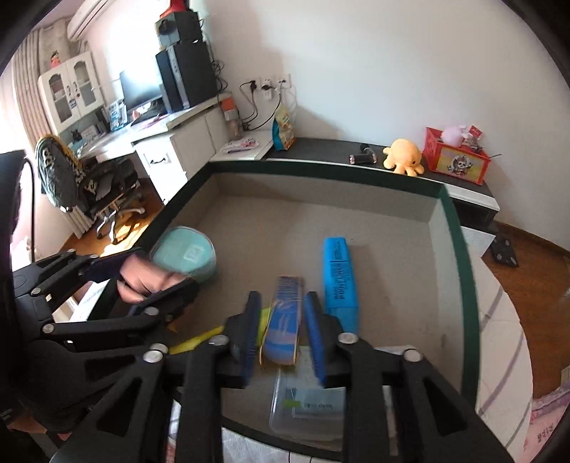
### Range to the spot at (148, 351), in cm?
6.3 cm.

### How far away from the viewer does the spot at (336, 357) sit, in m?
0.069 m.

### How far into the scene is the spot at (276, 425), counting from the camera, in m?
0.107 m.

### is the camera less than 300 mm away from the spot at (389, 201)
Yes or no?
Yes.

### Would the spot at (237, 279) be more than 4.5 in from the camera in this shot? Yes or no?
Yes.

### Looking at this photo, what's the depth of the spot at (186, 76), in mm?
756 mm.

